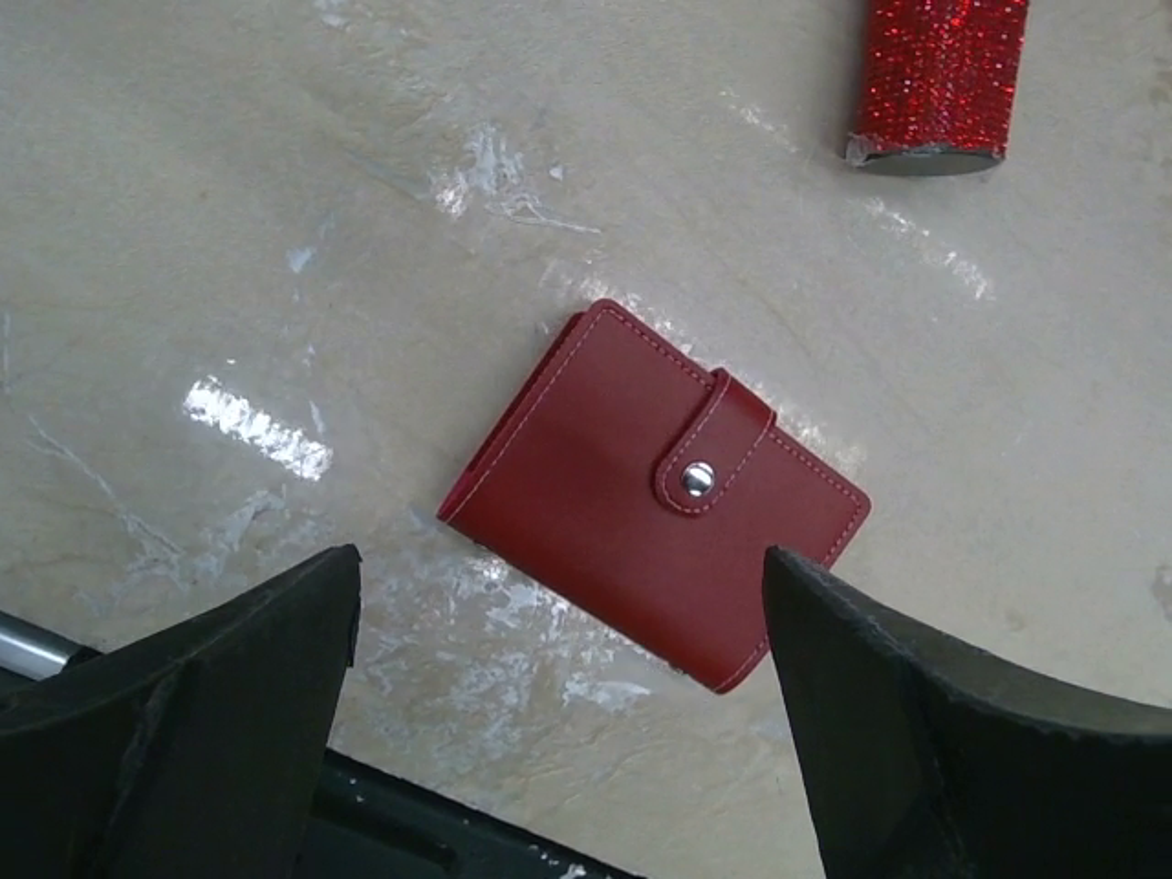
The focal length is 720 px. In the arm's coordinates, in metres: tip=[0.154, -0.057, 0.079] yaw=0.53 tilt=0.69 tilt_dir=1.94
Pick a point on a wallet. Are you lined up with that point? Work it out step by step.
Wallet: pixel (636, 480)
Spot straight below the gripper: (541, 505)
Offset right in the picture ≈ 0.026 m
Offset up in the picture ≈ 0.007 m
Picture right, in the arm's axes = (cos(yaw), sin(yaw)) = (cos(0.53), sin(0.53)) = (0.863, 0.506)
Picture up, in the arm's axes = (-sin(yaw), cos(yaw)) = (-0.506, 0.863)
Move = offset right * picture right + offset up * picture up = 0.026 * (0.863, 0.506) + 0.007 * (-0.506, 0.863) = (0.019, 0.019) m
Goal = tip + move = (0.154, -0.057) + (0.019, 0.019) = (0.173, -0.038) m
Length of the move = sqrt(0.019^2 + 0.019^2) = 0.027 m
Lined up (within 0.02 m)? 0.027 >= 0.02, so no
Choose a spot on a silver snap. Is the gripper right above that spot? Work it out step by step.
Silver snap: pixel (698, 480)
Spot straight below the gripper: (541, 505)
Offset right in the picture ≈ 0.043 m
Offset up in the picture ≈ 0.006 m
Picture right, in the arm's axes = (cos(yaw), sin(yaw)) = (cos(0.53), sin(0.53)) = (0.863, 0.506)
Picture up, in the arm's axes = (-sin(yaw), cos(yaw)) = (-0.506, 0.863)
Move = offset right * picture right + offset up * picture up = 0.043 * (0.863, 0.506) + 0.006 * (-0.506, 0.863) = (0.034, 0.027) m
Goal = tip + move = (0.154, -0.057) + (0.034, 0.027) = (0.188, -0.030) m
Length of the move = sqrt(0.034^2 + 0.027^2) = 0.043 m
Lined up (within 0.02 m)? 0.043 >= 0.02, so no
